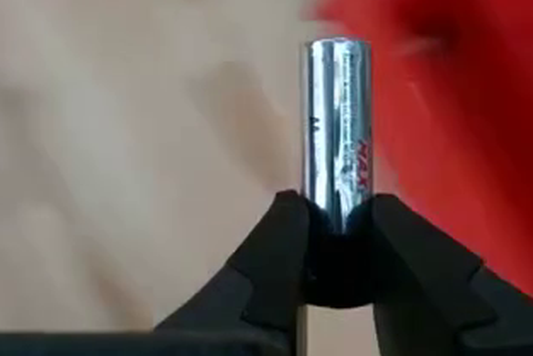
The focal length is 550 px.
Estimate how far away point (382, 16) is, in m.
0.29
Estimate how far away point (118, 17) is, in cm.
32.1
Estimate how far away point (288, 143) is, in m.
0.32
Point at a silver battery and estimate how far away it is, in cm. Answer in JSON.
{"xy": [336, 68], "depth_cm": 10.5}
